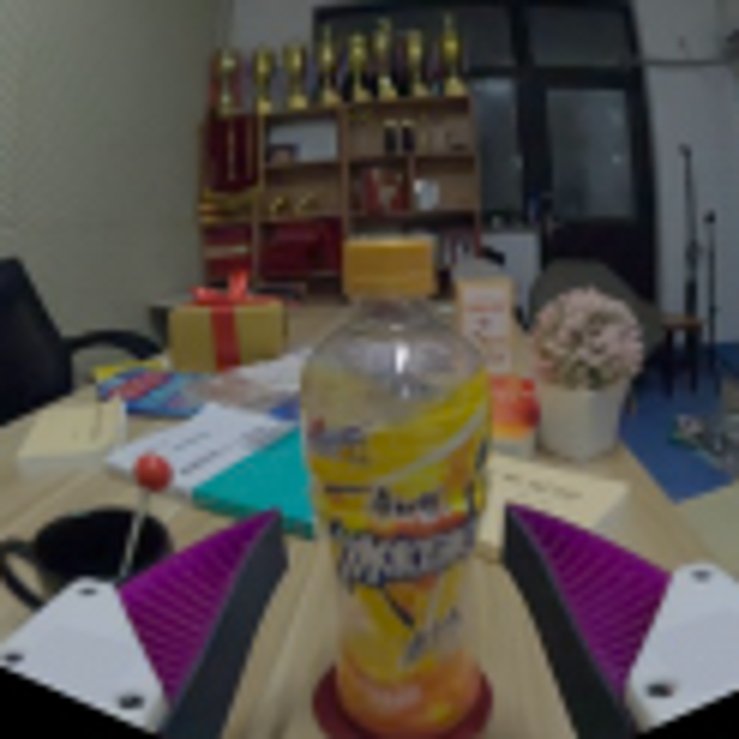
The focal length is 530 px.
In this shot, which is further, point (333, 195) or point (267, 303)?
point (333, 195)

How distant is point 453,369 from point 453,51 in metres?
3.428

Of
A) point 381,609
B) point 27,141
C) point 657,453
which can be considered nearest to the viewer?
point 381,609

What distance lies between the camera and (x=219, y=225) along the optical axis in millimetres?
3466

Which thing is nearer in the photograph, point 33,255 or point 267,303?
point 267,303

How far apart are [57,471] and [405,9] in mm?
3743

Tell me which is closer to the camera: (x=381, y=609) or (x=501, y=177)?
(x=381, y=609)

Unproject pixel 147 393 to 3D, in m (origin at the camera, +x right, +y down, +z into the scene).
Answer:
(-0.319, 0.040, 0.709)

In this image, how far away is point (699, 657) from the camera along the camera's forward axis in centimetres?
7.0

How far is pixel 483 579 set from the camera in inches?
12.32

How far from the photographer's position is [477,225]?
3.090 m

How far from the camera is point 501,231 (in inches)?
124.26

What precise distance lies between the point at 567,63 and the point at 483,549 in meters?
3.672

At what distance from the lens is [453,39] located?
9.388 feet

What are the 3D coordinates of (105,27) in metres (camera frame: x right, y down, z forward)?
(-1.411, -1.706, 2.022)

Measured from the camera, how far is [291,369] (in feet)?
2.618

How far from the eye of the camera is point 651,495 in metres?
0.388

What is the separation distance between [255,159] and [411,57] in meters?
1.248

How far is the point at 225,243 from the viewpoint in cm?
349.7

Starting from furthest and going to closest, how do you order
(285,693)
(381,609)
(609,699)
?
1. (285,693)
2. (381,609)
3. (609,699)

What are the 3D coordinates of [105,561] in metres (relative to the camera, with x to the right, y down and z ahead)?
(-0.148, 0.111, 0.253)

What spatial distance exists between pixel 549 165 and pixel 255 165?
1.999m

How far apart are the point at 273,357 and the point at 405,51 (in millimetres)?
2933
